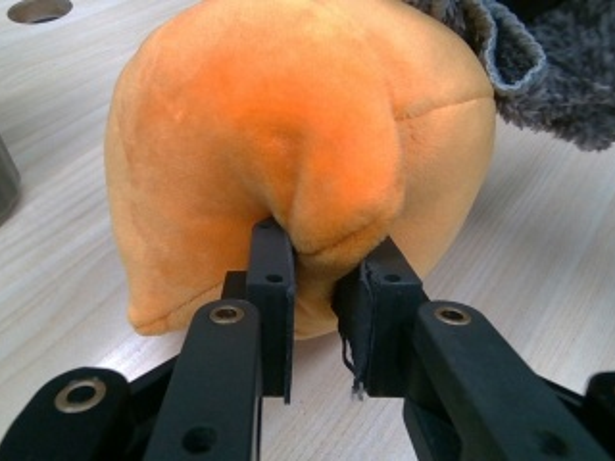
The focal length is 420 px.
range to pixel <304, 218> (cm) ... 8.4
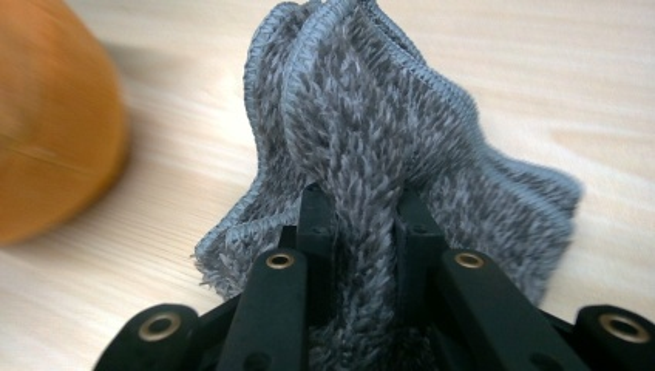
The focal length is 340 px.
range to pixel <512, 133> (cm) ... 15.9
